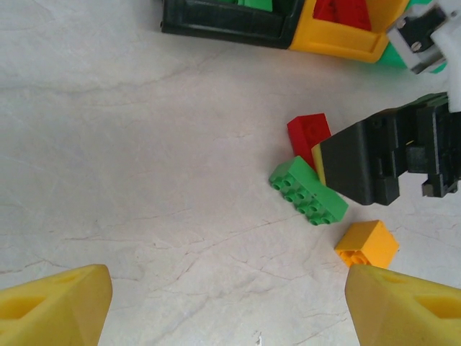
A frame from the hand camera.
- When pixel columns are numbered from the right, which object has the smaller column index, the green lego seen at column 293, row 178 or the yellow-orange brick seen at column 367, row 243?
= the yellow-orange brick
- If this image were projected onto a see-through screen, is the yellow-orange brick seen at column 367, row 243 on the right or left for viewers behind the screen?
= left
